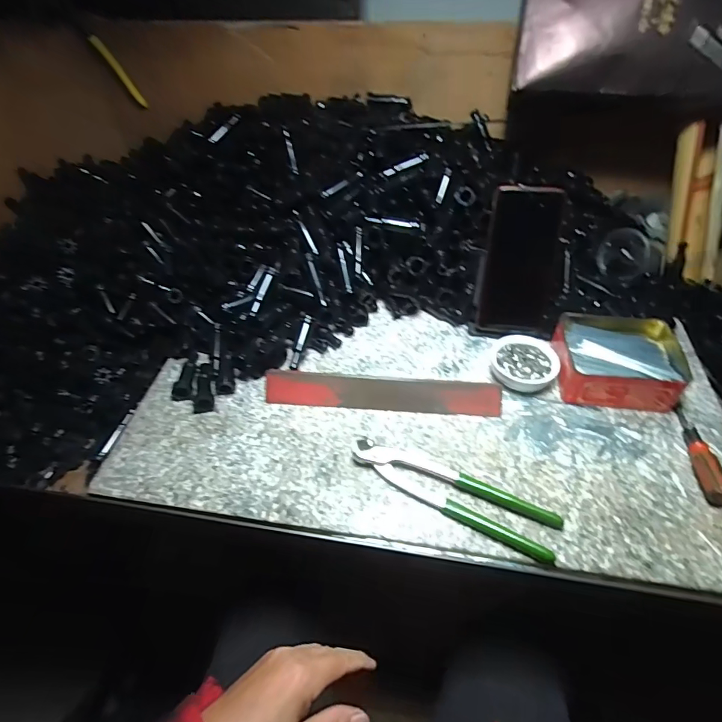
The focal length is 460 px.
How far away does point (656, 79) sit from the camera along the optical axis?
0.523 meters

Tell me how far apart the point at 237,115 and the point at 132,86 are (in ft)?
0.667

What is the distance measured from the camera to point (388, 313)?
24.82 inches

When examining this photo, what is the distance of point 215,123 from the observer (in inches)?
27.64

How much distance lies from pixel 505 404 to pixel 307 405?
0.728 ft

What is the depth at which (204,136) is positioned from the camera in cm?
71.3

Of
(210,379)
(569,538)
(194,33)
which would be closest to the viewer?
(569,538)

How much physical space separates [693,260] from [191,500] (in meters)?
0.733

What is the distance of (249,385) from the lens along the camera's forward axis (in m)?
0.542

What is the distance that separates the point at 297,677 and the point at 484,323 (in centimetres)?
42.0

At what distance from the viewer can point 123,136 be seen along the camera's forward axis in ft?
2.645

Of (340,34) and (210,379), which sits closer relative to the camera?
(210,379)

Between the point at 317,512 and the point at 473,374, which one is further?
the point at 473,374

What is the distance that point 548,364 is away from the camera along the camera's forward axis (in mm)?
530

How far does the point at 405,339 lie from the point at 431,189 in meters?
0.201

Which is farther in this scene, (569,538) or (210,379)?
(210,379)

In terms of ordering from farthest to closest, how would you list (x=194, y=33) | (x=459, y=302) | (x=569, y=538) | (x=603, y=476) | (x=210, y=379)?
(x=194, y=33) → (x=459, y=302) → (x=210, y=379) → (x=603, y=476) → (x=569, y=538)

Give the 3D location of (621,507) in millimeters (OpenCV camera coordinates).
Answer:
(243, 137, 425)

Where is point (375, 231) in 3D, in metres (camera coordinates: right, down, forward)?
(0.018, -0.162, 0.573)

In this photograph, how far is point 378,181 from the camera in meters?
0.614

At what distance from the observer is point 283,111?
0.696m

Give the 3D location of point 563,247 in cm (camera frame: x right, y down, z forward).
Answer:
(26.6, -14.9, 59.9)

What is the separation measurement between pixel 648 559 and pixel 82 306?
2.146ft
